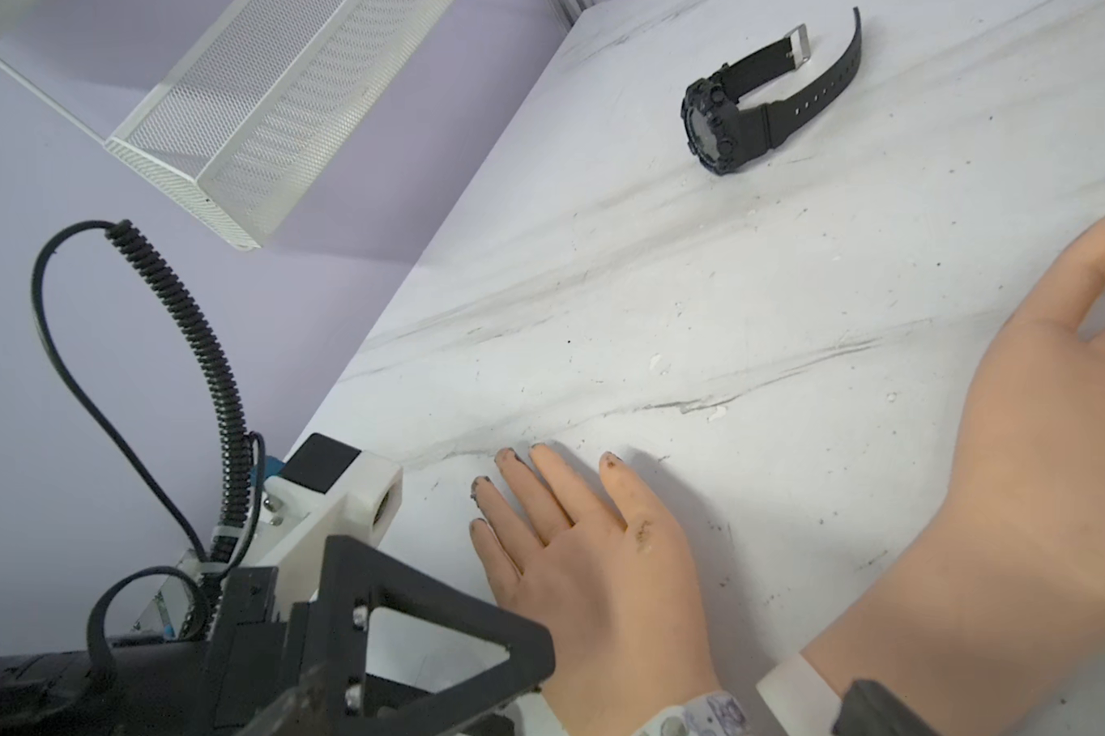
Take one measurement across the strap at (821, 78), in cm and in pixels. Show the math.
Actual size ≈ 8.3 cm
Opposite edges: (769, 136), (861, 36)
Size in pixels = √((861 - 769)² + (136 - 36)²) = 136 px
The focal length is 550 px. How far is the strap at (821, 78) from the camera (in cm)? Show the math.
Depth = focal length × actual size / size in pixels = 550 × 8.3 / 136 = 33.6 cm
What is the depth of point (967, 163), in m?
0.268
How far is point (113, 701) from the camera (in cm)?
16.0
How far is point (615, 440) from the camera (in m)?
0.305
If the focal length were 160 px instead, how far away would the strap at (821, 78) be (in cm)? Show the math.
Depth = focal length × actual size / size in pixels = 160 × 8.3 / 136 = 9.8 cm
